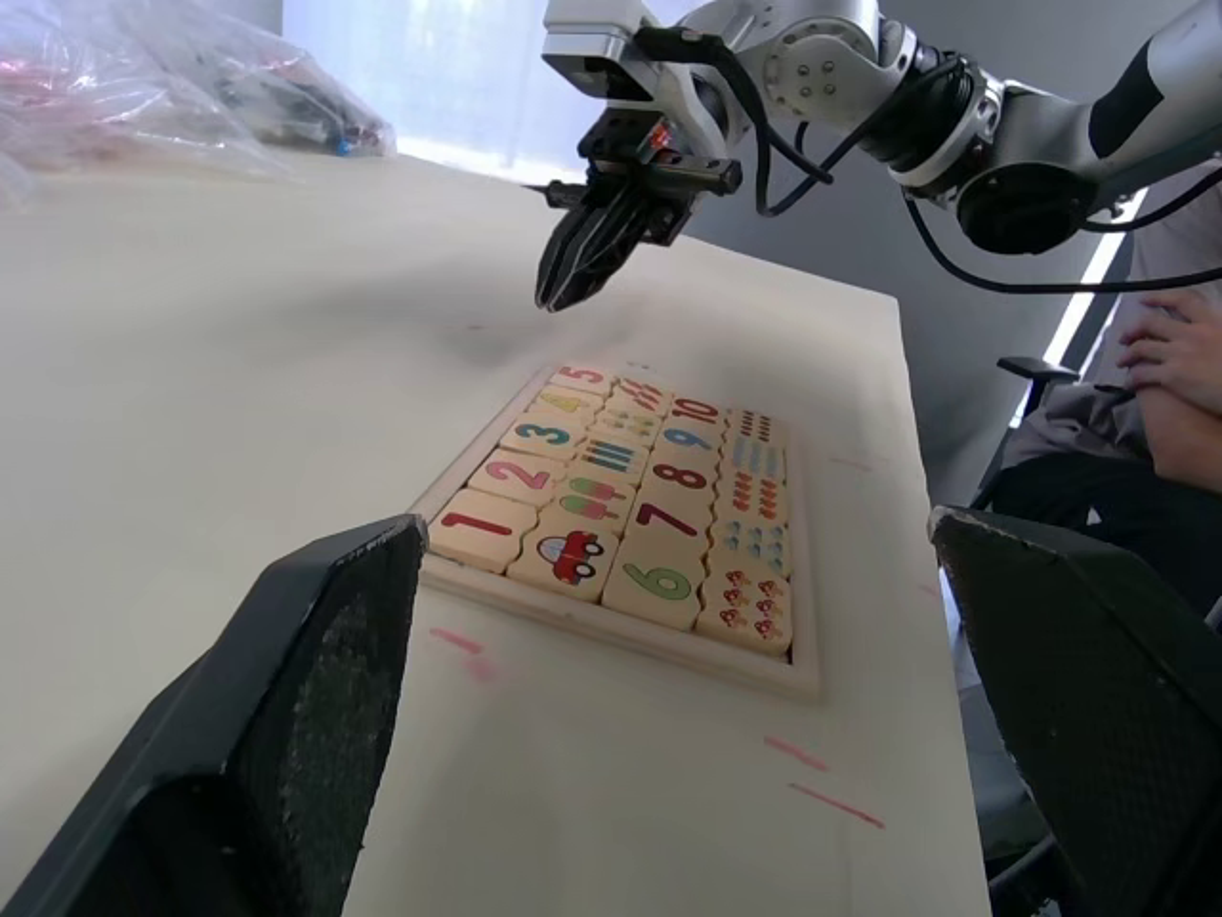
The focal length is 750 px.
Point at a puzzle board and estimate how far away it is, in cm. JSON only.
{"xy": [621, 511], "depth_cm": 26.5}
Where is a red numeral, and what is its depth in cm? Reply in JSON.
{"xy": [499, 469], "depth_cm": 27.1}
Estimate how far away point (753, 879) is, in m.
0.153
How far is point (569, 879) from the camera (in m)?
0.144
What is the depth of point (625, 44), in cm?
32.7
